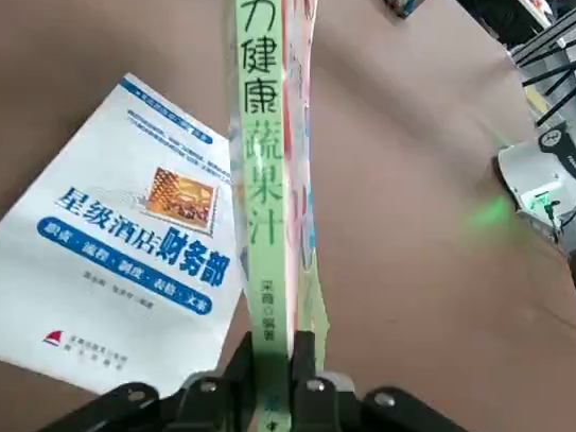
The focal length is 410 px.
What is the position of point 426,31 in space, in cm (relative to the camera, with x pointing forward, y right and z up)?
(98.3, 33.6, 44.6)

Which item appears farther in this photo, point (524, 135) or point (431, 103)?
point (524, 135)

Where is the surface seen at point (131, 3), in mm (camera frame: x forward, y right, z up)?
(471, -178, 241)

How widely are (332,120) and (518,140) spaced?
0.675 meters

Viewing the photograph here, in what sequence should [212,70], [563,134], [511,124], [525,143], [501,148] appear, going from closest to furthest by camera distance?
[212,70], [563,134], [525,143], [501,148], [511,124]

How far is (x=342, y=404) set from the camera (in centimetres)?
10.7

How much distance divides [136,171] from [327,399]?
0.278 m

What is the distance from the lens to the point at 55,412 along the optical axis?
0.909 feet

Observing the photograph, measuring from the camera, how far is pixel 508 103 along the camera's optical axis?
1.111 metres

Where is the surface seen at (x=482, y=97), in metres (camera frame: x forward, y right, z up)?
(1.011, 0.485, 0.297)

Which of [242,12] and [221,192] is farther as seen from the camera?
[221,192]

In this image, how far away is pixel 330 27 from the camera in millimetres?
714

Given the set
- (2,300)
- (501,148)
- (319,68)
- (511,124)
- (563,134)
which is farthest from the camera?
(511,124)

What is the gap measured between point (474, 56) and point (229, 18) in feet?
3.933

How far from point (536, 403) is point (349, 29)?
691mm

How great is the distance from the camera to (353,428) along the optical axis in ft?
0.324

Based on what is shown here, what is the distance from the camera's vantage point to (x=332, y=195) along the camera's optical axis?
0.530 m

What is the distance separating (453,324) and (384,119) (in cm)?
34.3

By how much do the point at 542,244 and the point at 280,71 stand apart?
924 millimetres

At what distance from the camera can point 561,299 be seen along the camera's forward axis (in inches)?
31.09

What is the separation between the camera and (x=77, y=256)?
0.925 ft

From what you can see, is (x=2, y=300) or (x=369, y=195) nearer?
(x=2, y=300)

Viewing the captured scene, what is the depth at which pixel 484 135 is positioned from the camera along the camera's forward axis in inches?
35.80
